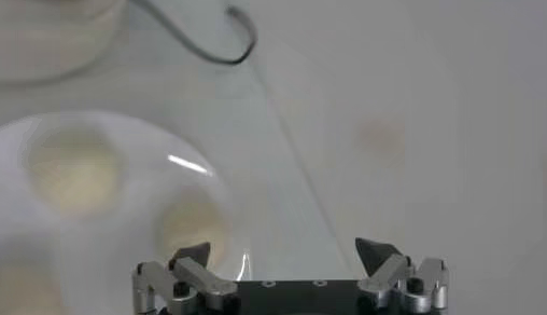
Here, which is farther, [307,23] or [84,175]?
[307,23]

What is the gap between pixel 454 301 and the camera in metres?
0.466

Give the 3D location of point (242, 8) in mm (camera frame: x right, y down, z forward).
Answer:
(-53, -256, 614)

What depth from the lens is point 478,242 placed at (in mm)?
433

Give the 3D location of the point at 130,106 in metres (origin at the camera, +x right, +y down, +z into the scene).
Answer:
(-0.177, -0.063, 0.438)

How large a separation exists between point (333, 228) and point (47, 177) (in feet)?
1.329

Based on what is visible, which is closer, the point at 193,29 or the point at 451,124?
the point at 451,124

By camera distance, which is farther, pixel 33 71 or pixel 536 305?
pixel 536 305

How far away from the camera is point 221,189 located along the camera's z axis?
0.446 meters

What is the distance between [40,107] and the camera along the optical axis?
1.215 feet

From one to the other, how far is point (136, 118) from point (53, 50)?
0.119m

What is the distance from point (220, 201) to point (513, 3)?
38.7 centimetres

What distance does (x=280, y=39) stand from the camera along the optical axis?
1.880ft

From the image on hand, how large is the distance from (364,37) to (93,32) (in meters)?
0.331

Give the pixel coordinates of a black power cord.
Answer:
(232, 62)

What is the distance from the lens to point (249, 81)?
0.591 m

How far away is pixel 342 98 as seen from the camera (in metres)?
0.520

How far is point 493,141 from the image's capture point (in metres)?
0.403
